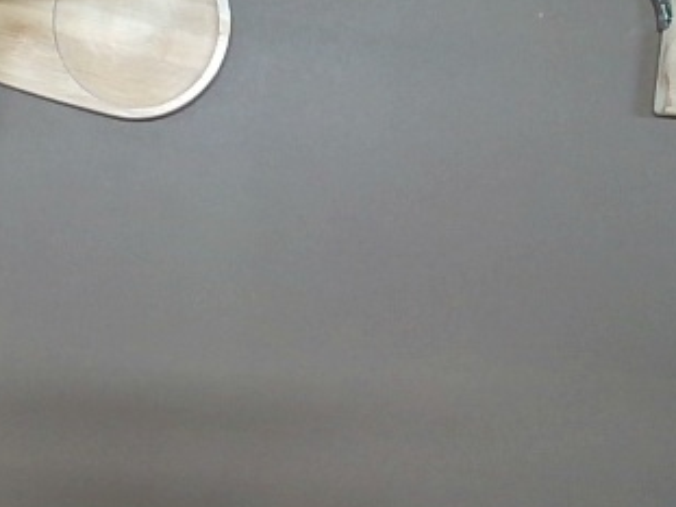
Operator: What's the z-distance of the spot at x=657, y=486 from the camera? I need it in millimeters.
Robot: 692
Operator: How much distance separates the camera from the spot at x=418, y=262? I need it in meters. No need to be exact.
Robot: 0.65
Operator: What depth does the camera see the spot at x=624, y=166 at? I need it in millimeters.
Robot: 670
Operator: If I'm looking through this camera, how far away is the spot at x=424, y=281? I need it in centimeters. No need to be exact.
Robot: 65
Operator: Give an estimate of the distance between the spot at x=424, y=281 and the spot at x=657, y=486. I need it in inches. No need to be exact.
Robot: 10
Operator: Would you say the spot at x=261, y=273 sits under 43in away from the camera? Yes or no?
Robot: yes
